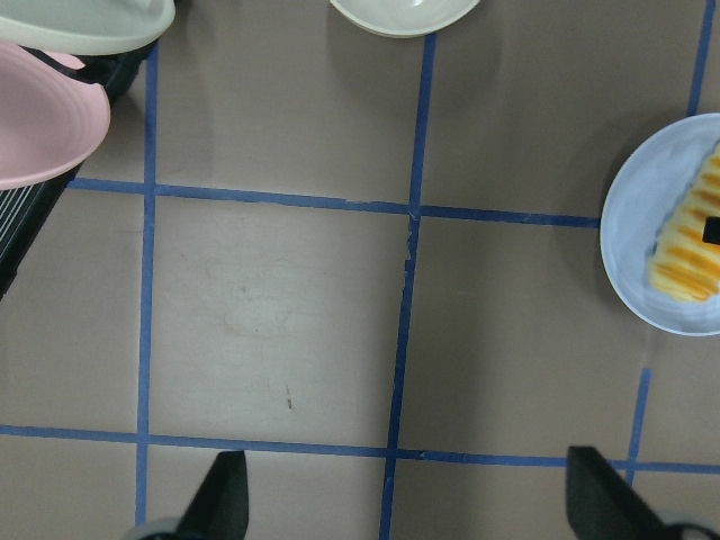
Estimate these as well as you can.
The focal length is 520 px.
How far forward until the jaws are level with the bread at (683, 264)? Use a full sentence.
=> For the fingertips to be even with the bread at (683, 264), the arm must advance 29.9 cm.
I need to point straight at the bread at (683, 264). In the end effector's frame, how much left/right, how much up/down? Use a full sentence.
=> In the gripper's own frame, pointing the fingers straight at the bread at (683, 264) calls for a shift of 26.3 cm to the right and 3.0 cm up.
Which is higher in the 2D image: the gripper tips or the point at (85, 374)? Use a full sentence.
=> In the 2D image, the point at (85, 374) appears higher than the gripper tips.
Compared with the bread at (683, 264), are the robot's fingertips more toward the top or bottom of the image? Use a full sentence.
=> The robot's fingertips are nearer the bottom of the image than the bread at (683, 264).
